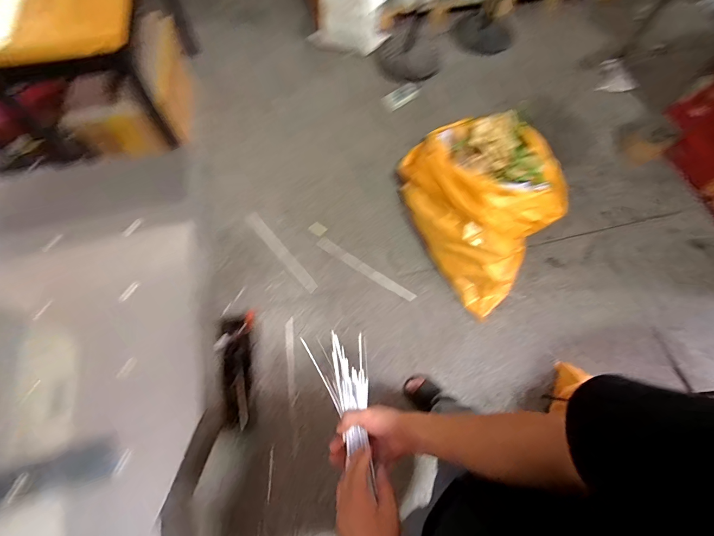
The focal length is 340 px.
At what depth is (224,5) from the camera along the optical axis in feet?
7.192

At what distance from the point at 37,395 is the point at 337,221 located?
4.249ft

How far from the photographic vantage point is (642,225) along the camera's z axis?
63.18 inches

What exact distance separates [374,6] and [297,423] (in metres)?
2.088

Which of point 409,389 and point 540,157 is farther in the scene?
point 540,157

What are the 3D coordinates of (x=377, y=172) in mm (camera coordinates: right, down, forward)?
(110, -516, 1870)

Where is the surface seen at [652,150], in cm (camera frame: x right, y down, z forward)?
(134.9, -53.8, 157.3)

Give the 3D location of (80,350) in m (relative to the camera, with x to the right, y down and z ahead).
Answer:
(-0.939, 0.279, 1.169)

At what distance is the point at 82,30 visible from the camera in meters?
1.006

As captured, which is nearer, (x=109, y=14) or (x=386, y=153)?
(x=109, y=14)

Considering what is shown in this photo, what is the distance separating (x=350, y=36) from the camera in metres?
1.903

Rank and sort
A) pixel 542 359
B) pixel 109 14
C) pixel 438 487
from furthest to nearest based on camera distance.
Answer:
pixel 542 359
pixel 109 14
pixel 438 487

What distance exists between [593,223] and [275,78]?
1896mm

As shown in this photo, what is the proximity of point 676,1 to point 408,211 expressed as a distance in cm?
175.4

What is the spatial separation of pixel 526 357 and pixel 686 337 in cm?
64.1

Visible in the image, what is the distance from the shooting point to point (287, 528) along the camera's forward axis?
1.144 m

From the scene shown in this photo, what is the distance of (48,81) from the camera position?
135.4 centimetres

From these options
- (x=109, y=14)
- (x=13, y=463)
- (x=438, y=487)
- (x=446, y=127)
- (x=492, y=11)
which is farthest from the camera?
(x=492, y=11)

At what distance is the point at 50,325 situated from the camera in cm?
105.2

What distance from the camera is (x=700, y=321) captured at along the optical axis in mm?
1421

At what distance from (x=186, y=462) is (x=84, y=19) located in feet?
4.260

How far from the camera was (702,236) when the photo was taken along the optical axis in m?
1.553
